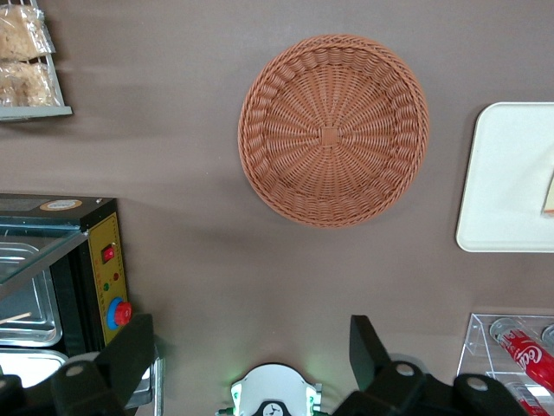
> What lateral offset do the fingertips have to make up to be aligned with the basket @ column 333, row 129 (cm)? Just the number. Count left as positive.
-10.5
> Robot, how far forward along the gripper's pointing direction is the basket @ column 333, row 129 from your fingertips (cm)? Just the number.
41.8
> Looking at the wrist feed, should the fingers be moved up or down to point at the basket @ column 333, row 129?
up
